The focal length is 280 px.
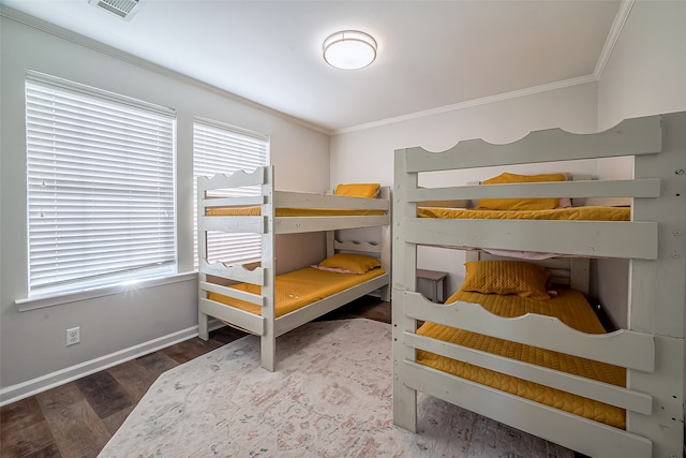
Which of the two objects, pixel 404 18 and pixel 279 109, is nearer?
pixel 404 18

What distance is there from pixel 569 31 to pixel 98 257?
3616mm

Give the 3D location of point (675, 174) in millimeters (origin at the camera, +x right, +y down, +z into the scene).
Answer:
(1037, -170, 877)

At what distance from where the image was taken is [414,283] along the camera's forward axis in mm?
1382

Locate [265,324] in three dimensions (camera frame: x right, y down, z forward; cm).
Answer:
(-56, 69, 203)

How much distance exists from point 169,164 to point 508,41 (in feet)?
9.17

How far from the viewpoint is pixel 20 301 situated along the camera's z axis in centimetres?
170

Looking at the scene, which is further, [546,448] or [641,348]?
[546,448]

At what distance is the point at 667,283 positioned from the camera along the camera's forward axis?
2.91ft

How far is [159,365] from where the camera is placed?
2088mm

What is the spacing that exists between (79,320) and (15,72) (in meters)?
1.59

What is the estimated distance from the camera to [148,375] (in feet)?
6.42

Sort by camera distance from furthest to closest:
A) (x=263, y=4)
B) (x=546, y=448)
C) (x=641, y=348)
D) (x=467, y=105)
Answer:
1. (x=467, y=105)
2. (x=263, y=4)
3. (x=546, y=448)
4. (x=641, y=348)

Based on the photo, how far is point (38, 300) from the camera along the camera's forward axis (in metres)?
1.75

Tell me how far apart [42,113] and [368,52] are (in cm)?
216

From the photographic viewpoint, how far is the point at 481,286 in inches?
92.9

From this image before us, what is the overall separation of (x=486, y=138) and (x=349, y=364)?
8.57ft

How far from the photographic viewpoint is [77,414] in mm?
1587

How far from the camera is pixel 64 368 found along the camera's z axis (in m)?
1.88

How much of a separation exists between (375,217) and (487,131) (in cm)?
148

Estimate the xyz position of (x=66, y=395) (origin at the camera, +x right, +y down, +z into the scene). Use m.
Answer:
(-1.71, 1.03, 1.75)

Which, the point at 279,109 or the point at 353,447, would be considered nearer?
the point at 353,447

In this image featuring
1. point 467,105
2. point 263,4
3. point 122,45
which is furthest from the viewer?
point 467,105
